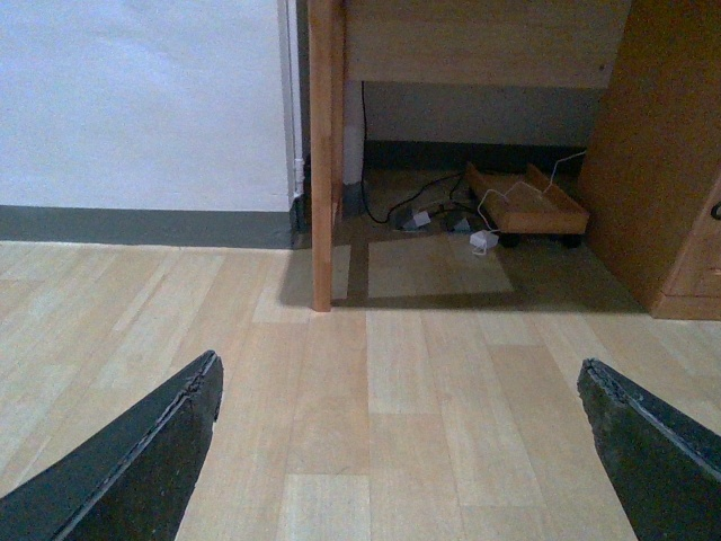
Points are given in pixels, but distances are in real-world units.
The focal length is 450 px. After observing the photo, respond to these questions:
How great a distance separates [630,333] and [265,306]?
79.3cm

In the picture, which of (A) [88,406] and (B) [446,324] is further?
(B) [446,324]

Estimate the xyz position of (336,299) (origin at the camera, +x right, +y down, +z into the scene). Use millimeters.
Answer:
(-54, 51, 1027)

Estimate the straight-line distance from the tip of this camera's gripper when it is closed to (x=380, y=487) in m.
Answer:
0.600

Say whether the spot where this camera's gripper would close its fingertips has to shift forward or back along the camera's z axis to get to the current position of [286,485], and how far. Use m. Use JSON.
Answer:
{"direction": "forward", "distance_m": 0.532}

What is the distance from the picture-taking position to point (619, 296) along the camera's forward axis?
42.28 inches

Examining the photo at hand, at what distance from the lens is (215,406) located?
0.097 meters

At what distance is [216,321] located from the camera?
94.5 cm

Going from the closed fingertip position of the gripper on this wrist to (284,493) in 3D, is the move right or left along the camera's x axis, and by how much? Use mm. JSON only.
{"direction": "left", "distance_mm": 114}

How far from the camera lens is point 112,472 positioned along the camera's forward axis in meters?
0.065

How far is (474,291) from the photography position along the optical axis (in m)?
1.070

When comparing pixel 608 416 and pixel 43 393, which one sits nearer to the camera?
pixel 608 416

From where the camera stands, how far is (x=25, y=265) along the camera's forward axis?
1.094 m

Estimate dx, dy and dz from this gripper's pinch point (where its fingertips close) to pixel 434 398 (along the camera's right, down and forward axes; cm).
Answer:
(12.0, 19.0, 68.2)

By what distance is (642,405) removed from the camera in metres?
0.082

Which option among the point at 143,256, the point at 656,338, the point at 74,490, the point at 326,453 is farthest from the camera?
the point at 143,256

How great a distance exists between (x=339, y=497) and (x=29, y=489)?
2.040 ft

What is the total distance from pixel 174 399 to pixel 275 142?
110.9 cm

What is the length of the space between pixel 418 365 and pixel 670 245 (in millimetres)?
619

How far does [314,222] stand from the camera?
878 mm

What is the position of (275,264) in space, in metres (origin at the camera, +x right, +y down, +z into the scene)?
(-0.216, -0.032, 1.147)

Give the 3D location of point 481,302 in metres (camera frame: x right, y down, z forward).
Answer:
(0.279, 0.059, 1.035)

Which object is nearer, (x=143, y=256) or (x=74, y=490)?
(x=74, y=490)

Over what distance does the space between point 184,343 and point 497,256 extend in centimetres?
81.5

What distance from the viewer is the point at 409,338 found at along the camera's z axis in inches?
36.16

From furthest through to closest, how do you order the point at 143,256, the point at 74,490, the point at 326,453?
the point at 143,256, the point at 326,453, the point at 74,490

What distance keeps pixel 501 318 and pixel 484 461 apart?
0.385 metres
